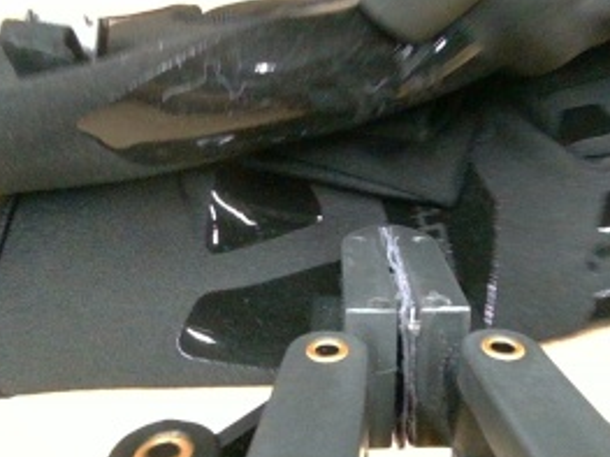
How far back from the lens is the surface at (529, 295)? [m]
0.113 m.
What's the z-distance of the surface at (300, 265) from the camera? [m]
0.122 m.
Is the surface at (513, 112) in excess of 0.3 m from the lens?
No.
How far is the surface at (330, 254) from where the picture was taken? [m]
0.123 m.
